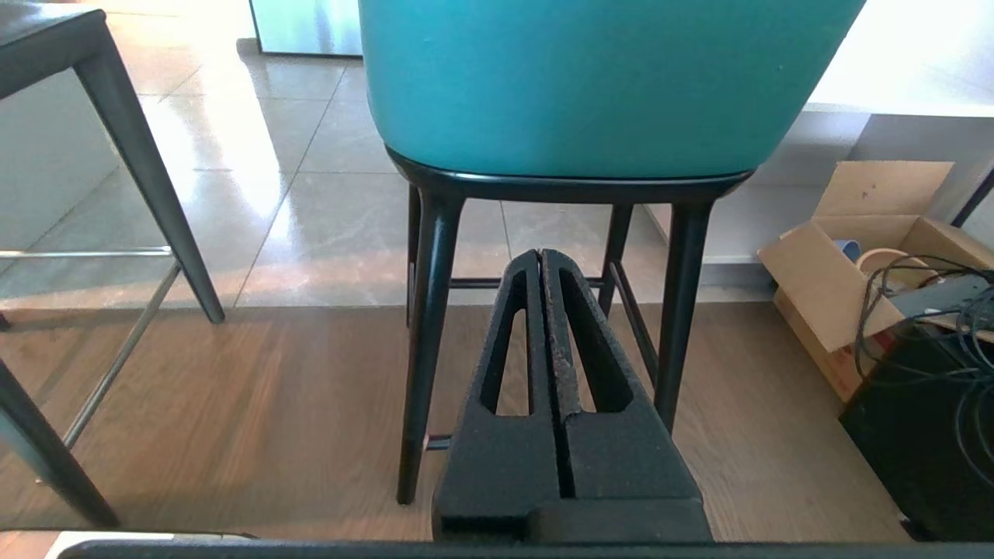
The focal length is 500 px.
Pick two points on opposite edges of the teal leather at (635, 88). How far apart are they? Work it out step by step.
Actual size ~ 34.2 cm
Edges: (369, 88), (812, 88)
Apparent size = 812 - 369 = 443 px
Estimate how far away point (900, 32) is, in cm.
111.8
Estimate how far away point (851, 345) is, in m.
0.902
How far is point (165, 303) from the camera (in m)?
1.039
